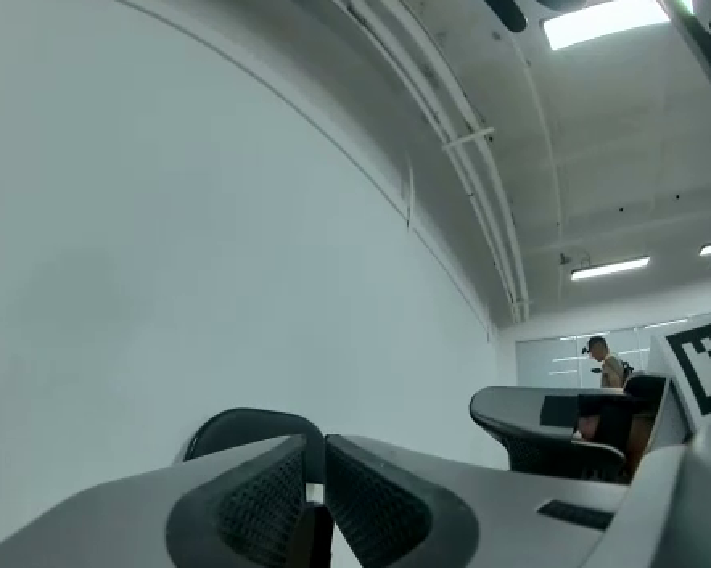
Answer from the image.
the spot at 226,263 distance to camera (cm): 54.8
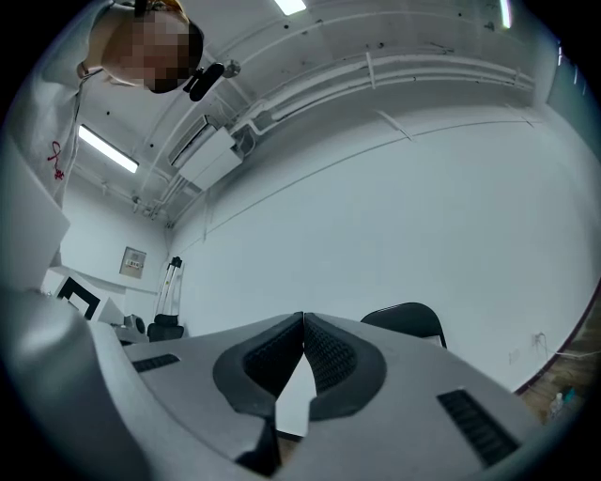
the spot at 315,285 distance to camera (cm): 83.3
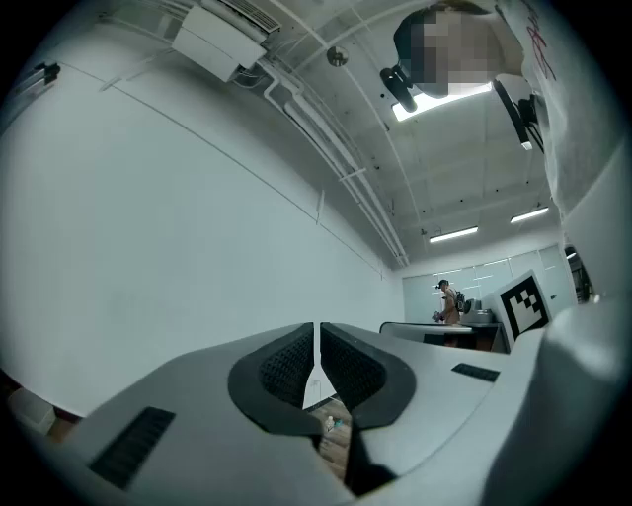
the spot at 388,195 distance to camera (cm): 311.9
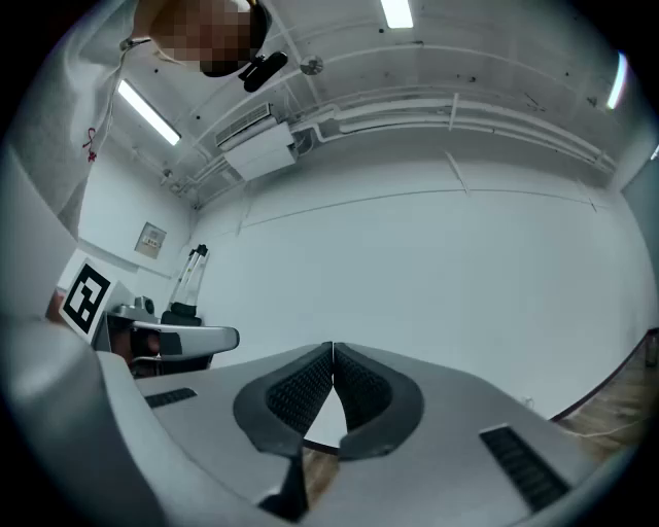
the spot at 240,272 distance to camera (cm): 150.7
